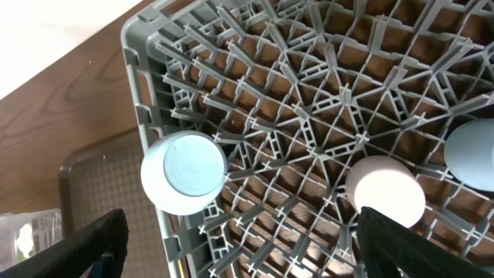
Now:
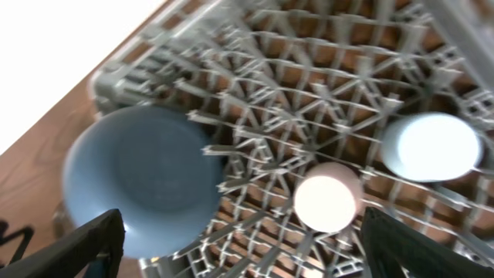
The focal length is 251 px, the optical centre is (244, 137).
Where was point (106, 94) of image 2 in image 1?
[137, 46]
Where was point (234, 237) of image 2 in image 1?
[258, 218]
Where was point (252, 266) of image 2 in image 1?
[276, 251]
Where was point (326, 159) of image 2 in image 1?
[378, 152]
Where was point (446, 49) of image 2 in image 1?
out of view
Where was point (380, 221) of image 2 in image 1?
on the gripper
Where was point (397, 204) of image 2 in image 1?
[449, 210]
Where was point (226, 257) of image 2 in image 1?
[247, 238]
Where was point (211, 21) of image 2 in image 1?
out of view
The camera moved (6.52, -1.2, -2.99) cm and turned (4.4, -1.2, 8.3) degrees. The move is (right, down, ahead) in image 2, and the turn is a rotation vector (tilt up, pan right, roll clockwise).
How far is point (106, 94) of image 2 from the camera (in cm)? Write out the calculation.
Match in image 1: (137, 46)
Lens distortion: small
With the camera's turn undone = (137, 46) rotated by (-4.4, 1.2, -8.3) degrees = (135, 83)
Shift in x = 135 - 106 = 29 px
Pixels from centre = 135 - 244 = -109 px
Depth = (focal length * move right - pixels from centre * move ahead) / shift = (251 * 6.52 - (-109) * (-2.99)) / 29 = (1636.52 - 325.91) / 29 = 1310.61 / 29 = 45.2 cm
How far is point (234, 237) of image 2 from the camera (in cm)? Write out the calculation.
Match in image 1: (258, 218)
Lens distortion: small
With the camera's turn undone = (258, 218) rotated by (-4.4, 1.2, -8.3) degrees = (277, 237)
Shift in x = 277 - 234 = 43 px
Pixels from centre = 277 - 244 = 33 px
Depth = (focal length * move right - pixels from centre * move ahead) / shift = (251 * 6.52 - 33 * (-2.99)) / 43 = (1636.52 - (-98.67)) / 43 = 1735.19 / 43 = 40.4 cm
